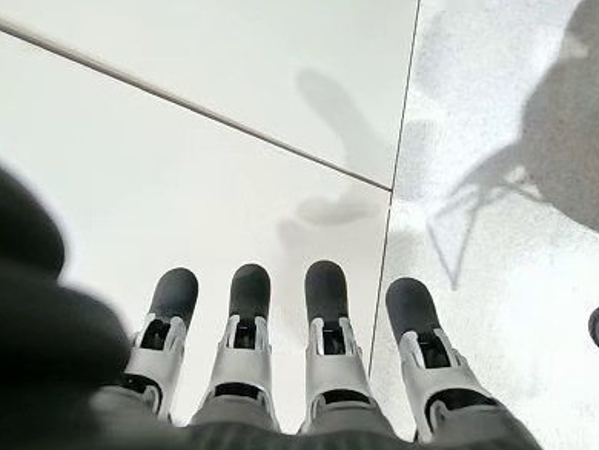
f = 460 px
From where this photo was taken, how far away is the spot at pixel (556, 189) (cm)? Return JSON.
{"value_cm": 53.7}
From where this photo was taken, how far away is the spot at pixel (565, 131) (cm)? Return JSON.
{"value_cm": 54.1}
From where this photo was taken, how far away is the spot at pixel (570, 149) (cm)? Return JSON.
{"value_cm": 53.6}
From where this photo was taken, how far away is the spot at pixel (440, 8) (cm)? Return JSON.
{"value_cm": 61.0}
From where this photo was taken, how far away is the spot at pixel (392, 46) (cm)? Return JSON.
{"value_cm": 50.2}
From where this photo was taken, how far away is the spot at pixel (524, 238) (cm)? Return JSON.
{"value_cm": 54.2}
